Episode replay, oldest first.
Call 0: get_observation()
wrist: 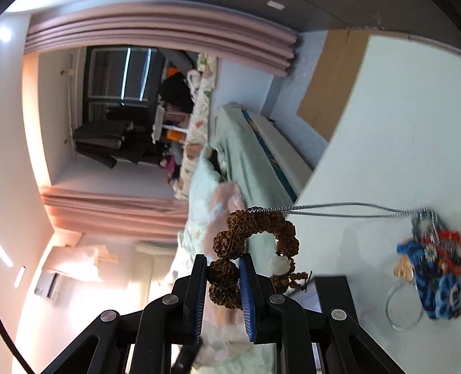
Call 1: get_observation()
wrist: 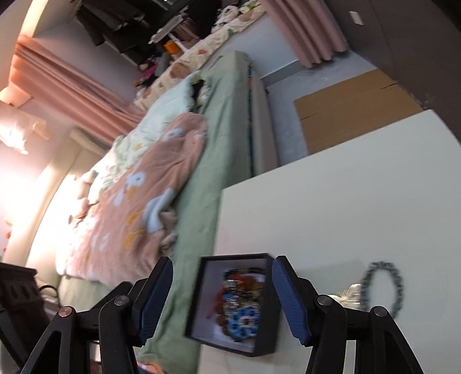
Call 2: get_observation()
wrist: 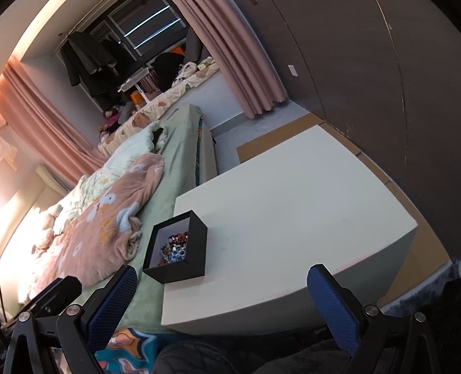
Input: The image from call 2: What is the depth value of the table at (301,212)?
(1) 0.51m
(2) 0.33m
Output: (2)
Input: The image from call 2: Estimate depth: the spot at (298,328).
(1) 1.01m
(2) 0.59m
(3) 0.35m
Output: (3)
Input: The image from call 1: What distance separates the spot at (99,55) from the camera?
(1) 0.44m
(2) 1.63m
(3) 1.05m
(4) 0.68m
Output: (2)
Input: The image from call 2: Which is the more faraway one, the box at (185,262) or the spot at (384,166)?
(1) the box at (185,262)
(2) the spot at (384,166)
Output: (2)
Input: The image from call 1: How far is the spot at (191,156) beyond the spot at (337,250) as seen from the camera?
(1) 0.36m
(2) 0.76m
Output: (1)
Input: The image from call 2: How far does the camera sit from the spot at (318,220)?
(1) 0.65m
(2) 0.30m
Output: (2)
